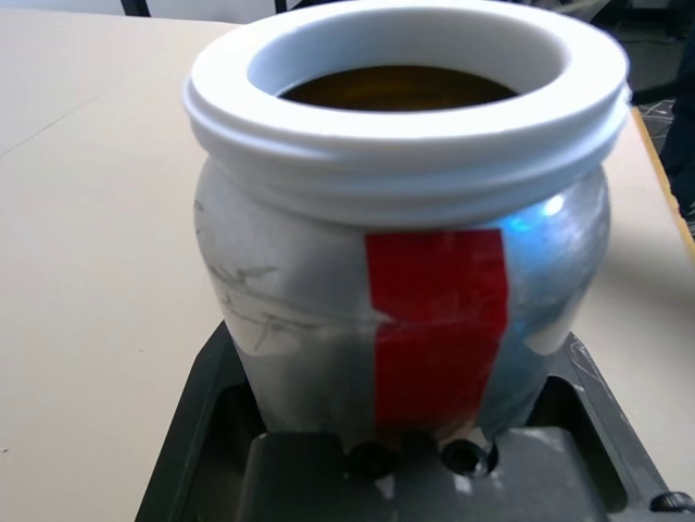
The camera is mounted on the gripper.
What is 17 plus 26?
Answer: 43
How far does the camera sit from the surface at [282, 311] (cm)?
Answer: approx. 6.0 cm
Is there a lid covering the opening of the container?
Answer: No, the top of the container is open.
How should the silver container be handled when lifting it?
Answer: Grip it firmly and keep it upright.
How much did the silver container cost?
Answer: Can't tell from the photo.
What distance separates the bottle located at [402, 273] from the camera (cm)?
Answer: approx. 5.6 cm
